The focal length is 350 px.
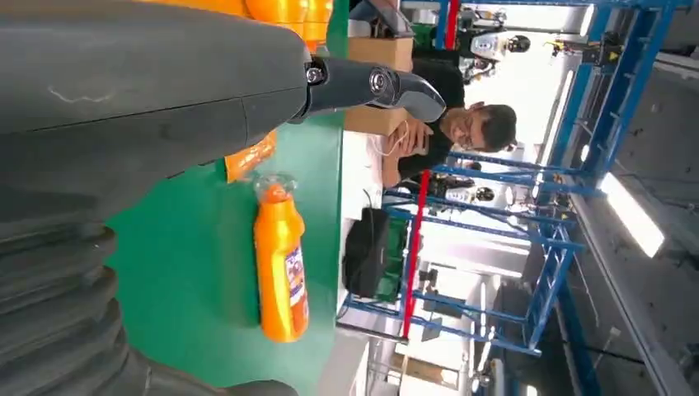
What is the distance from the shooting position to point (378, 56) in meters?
0.78

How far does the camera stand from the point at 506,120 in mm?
1320

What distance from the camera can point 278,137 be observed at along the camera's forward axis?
1.865 feet

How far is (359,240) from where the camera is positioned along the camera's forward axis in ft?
3.54

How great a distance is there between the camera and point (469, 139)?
1.39m

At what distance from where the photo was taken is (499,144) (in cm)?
135.4

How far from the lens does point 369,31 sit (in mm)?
868

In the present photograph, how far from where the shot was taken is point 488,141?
1351 mm

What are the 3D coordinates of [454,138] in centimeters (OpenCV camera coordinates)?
(39.9, -24.9, 142.7)

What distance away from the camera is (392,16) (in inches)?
31.64
